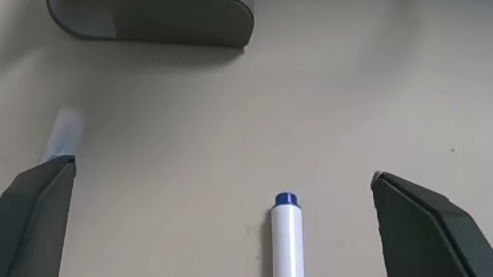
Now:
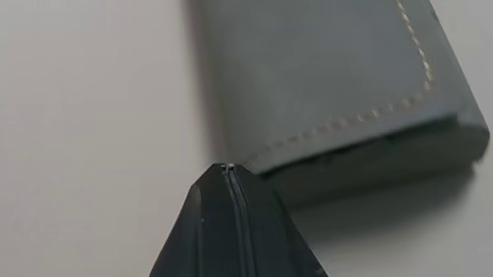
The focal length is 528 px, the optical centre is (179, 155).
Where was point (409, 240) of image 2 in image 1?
[212, 73]
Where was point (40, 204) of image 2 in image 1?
out of view
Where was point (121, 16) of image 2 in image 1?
out of view
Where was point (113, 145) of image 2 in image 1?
out of view
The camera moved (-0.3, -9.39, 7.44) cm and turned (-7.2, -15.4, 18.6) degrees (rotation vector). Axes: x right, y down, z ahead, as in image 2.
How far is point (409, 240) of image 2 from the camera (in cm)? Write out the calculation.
In image 1: (212, 73)
Lens distortion: small
With the camera's turn undone = (212, 73) rotated by (7.2, 15.4, -18.6) degrees = (319, -33)
Shift in y = -33 − 240 = -273 px
Pixels from centre = -33 − 155 = -188 px
Depth = (focal length × move down − pixels from centre × move ahead) / shift = (528 × (-9.39) − (-188) × 7.44) / (-273) = (-4957.92 − (-1398.72)) / (-273) = -3559.2 / (-273) = 13.0 cm
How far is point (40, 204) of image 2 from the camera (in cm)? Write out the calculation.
In image 1: out of view, so can't triangulate
Estimated depth ≈ 18.1 cm
